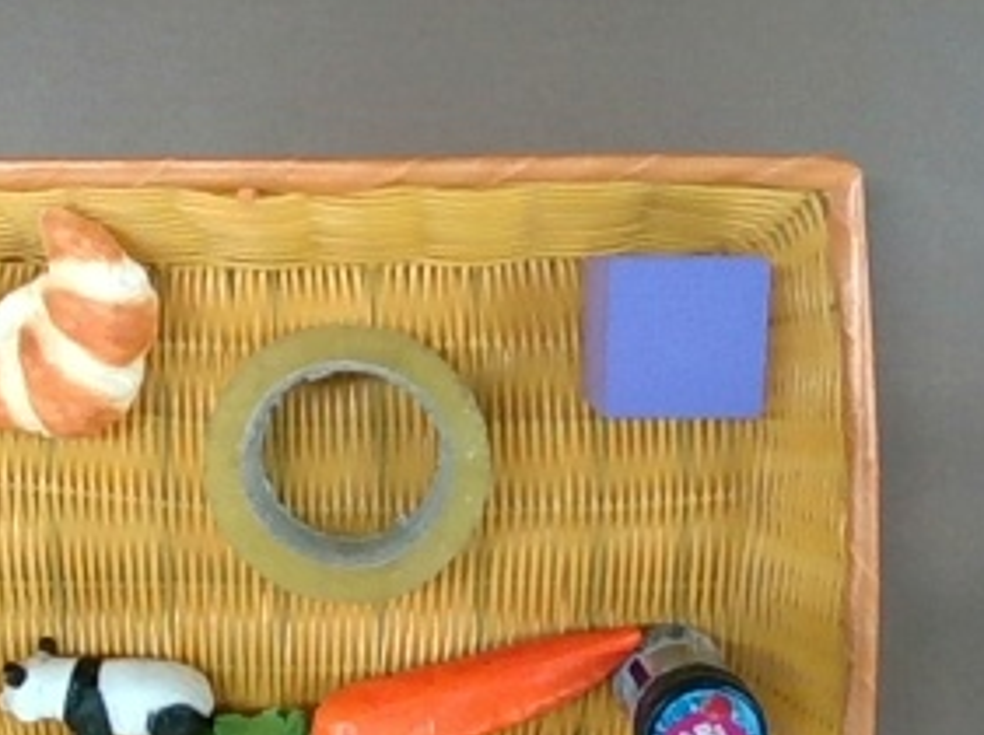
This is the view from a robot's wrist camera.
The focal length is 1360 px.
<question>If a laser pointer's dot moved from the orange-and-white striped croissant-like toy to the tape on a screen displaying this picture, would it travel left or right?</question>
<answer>Right.</answer>
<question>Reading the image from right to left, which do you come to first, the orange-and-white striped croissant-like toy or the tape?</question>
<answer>The tape.</answer>
